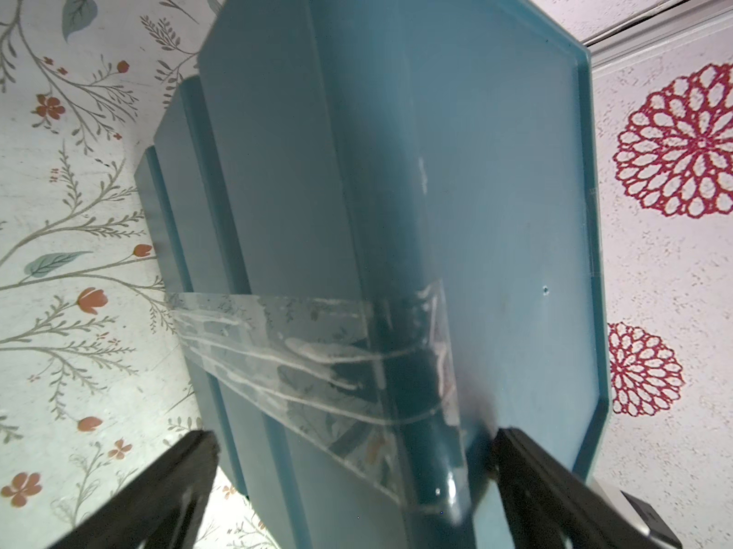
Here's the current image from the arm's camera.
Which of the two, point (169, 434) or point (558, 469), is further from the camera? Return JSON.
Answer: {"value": "point (169, 434)"}
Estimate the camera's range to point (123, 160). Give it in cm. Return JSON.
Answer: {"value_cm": 20.6}
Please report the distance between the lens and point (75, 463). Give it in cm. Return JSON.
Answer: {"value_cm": 18.9}
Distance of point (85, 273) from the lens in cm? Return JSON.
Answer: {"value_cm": 19.3}
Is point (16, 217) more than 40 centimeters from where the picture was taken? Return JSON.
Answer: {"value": false}
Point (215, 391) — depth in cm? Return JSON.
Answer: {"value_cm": 17.5}
